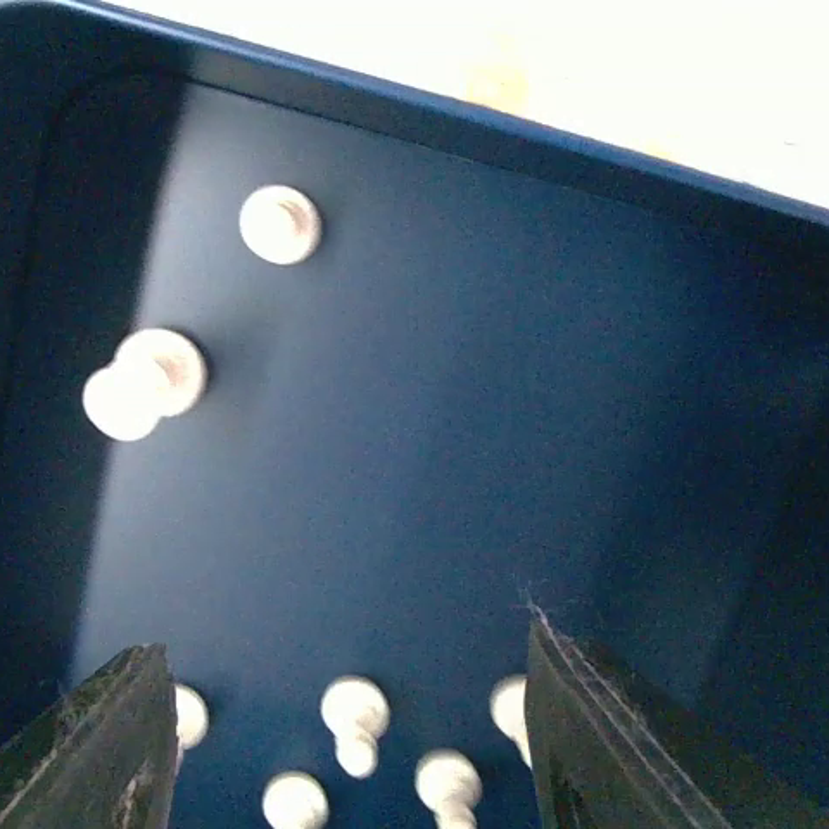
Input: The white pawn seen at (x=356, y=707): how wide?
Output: 1.4cm
